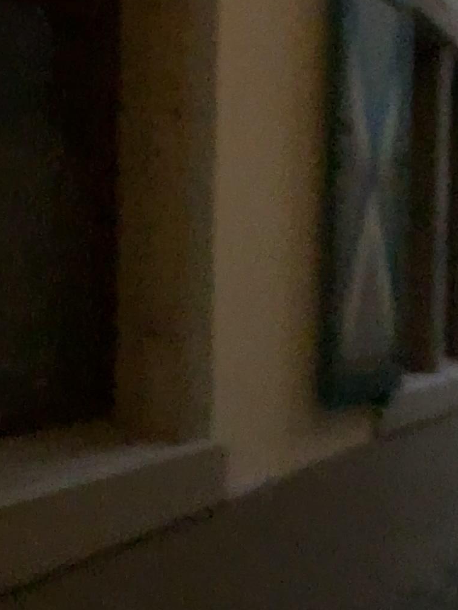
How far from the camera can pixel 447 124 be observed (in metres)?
4.48

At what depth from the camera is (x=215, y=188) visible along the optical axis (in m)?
2.52

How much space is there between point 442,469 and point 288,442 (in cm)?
159

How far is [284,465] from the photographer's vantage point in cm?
293

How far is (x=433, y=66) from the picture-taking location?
169 inches

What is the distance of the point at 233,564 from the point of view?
103 inches

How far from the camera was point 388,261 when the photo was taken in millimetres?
3551

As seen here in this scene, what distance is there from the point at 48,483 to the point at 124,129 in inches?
37.2

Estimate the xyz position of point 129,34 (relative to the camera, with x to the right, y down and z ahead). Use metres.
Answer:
(-0.25, -0.67, 2.44)

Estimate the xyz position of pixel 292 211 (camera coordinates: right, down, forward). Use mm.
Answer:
(192, -282, 2939)

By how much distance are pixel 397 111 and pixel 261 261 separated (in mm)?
1114

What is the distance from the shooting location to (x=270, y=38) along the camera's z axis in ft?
9.12

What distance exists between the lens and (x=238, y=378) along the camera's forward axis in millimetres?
2653

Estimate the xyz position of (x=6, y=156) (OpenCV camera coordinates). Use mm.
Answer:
(-497, -333, 2219)

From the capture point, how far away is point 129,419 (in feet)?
8.00
